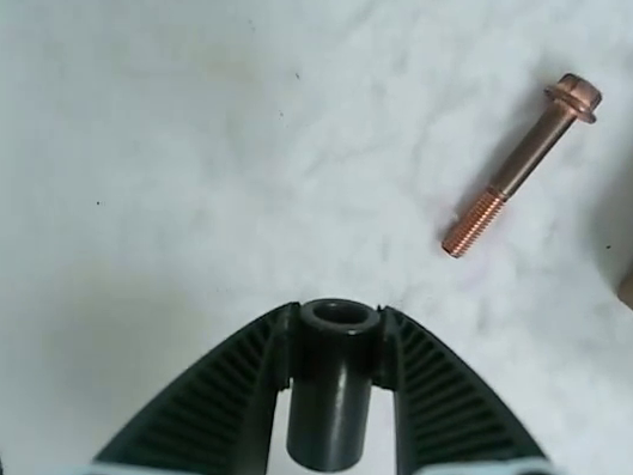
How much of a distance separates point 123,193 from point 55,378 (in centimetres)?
8.8

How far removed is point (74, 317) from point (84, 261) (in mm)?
25

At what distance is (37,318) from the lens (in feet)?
0.754

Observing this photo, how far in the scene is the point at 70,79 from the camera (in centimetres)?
20.2

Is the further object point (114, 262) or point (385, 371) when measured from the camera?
point (114, 262)

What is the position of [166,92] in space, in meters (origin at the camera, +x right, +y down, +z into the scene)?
(-0.054, -0.053, 0.201)

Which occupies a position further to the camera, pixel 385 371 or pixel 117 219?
pixel 117 219

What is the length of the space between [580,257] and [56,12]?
212mm

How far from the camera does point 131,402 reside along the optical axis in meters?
0.237

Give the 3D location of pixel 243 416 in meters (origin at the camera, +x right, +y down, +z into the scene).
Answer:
(-0.013, 0.031, 0.095)

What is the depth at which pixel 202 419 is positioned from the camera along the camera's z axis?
0.093 m

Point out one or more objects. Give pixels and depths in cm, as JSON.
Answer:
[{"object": "copper bolt", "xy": [523, 163], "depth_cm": 18.7}, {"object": "black sleeve", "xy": [332, 391], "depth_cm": 12.5}]

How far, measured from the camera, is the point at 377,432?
23.2cm

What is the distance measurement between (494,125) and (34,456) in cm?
24.1

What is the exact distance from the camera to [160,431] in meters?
0.090

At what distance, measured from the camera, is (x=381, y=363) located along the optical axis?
0.415 feet

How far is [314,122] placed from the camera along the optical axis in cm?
19.9
